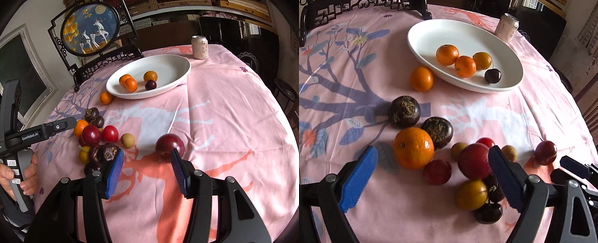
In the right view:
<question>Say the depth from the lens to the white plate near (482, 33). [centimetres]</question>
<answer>36.3 cm</answer>
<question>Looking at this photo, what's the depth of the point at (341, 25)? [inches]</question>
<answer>10.9 in</answer>
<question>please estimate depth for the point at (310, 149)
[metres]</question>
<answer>0.134 m</answer>
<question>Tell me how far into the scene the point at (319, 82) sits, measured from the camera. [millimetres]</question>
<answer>185 mm</answer>
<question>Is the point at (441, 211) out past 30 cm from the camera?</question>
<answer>no</answer>
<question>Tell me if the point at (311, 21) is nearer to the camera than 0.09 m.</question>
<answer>no</answer>
